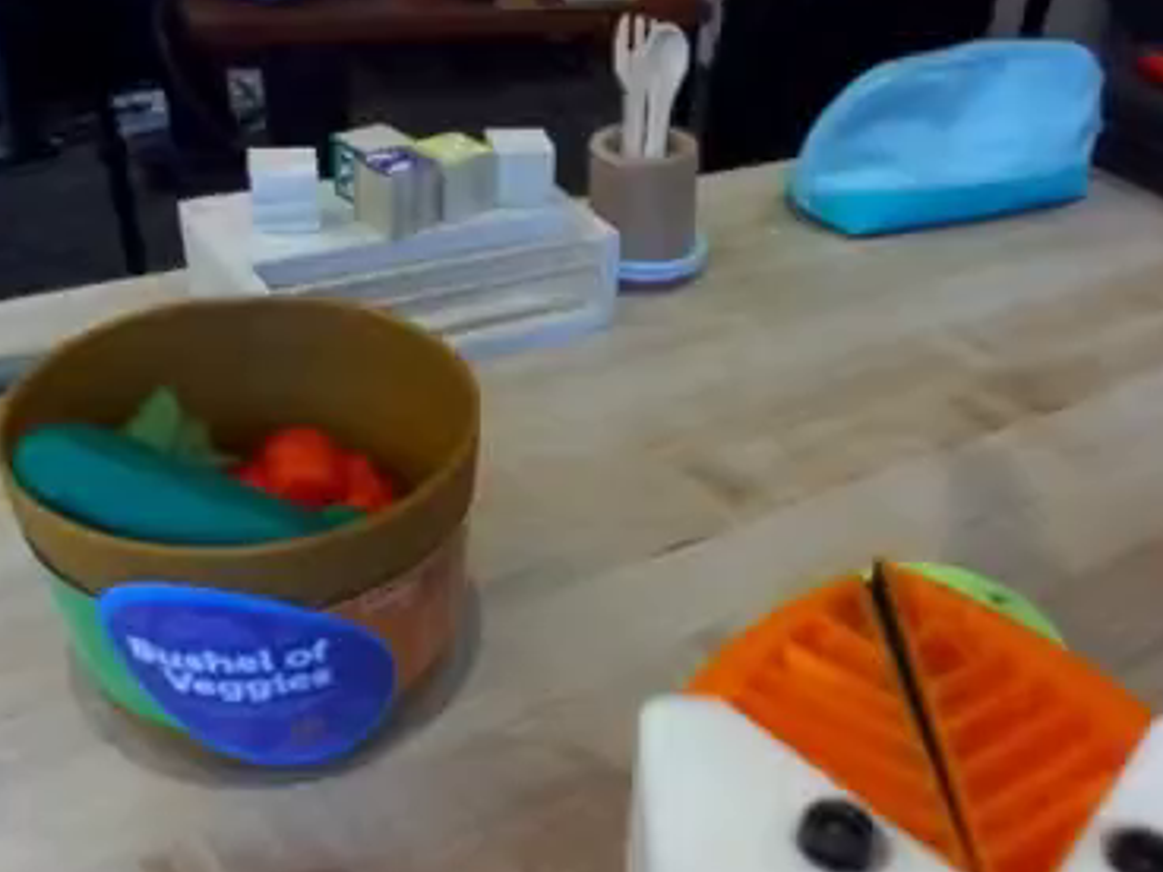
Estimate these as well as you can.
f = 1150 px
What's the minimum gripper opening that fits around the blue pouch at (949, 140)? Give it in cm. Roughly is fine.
10
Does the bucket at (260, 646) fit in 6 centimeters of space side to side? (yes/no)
No.
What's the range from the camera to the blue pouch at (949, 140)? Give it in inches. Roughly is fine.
28
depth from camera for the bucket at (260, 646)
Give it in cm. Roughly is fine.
31
